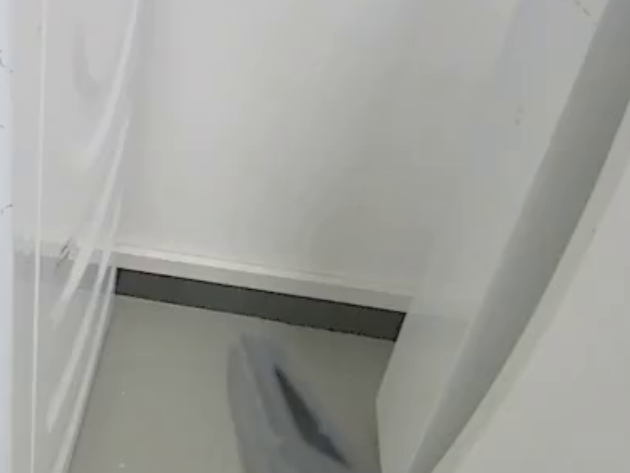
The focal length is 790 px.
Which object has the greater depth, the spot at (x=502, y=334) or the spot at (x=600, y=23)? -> the spot at (x=502, y=334)
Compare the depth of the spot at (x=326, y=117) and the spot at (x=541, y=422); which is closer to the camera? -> the spot at (x=541, y=422)
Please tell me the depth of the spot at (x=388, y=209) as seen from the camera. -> 91.9 cm
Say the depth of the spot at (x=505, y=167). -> 62.2 cm
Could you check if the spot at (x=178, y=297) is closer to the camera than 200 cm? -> yes
